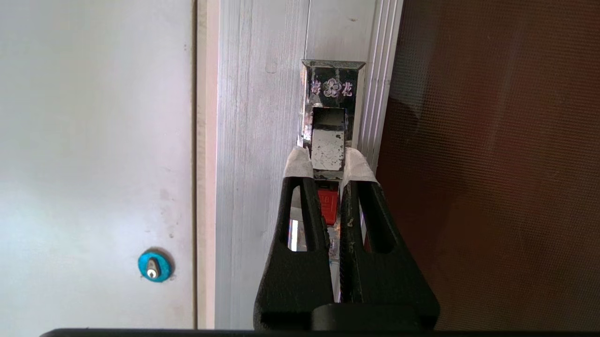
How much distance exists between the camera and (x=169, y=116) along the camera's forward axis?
0.351 m

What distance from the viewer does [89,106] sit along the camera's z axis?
0.356 meters

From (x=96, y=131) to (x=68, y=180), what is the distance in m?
0.080

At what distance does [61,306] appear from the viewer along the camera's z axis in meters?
0.430

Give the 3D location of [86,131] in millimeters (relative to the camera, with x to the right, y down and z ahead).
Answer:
(-259, -47, 365)

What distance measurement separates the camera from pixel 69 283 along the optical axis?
42.1cm

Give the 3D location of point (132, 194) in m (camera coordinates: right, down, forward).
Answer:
(-0.211, 0.031, 0.381)

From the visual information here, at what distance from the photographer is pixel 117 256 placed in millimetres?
407

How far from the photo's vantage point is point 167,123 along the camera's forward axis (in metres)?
0.354

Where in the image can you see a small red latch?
(327, 205)

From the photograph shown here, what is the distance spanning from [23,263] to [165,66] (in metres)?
0.347

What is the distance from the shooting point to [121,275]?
0.414m

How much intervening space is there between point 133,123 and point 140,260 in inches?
7.21

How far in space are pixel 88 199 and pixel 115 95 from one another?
0.467 ft

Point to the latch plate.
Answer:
[332,117]

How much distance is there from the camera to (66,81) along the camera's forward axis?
34.9cm
